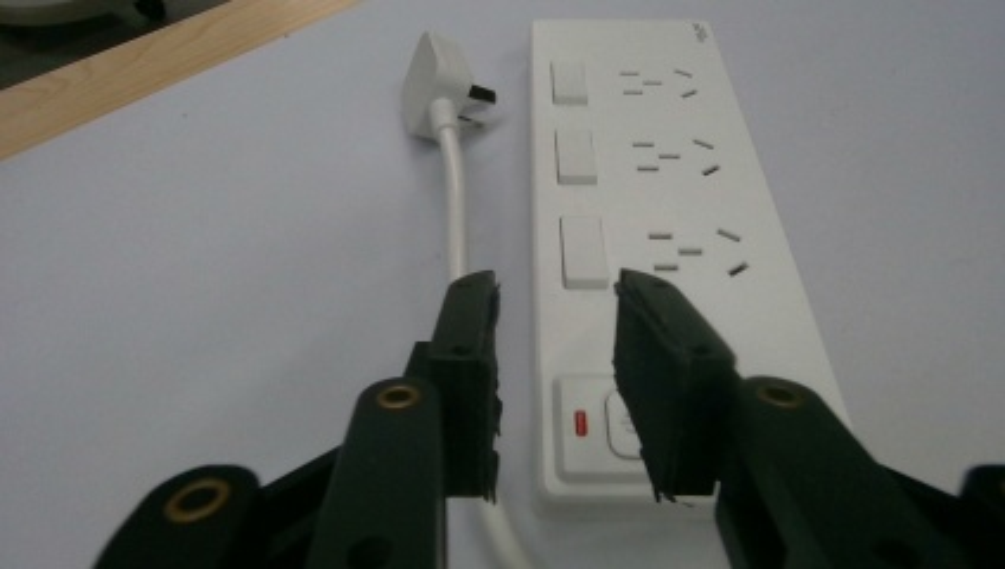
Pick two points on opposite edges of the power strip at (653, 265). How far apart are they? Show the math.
Actual size ≈ 8.4 cm
Edge pixels: (533, 267), (792, 263)
Apparent size = sqrt((792 - 533)^2 + (267 - 263)^2) = 259 px
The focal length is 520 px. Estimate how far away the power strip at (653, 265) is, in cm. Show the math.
Depth = focal length * actual size / apparent size = 520 * 8.4 / 259 = 16.9 cm
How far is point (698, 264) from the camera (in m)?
0.167
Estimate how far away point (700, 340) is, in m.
0.077
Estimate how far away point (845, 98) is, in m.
0.249
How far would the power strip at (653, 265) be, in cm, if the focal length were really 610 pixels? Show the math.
Depth = focal length * actual size / apparent size = 610 * 8.4 / 259 = 19.8 cm
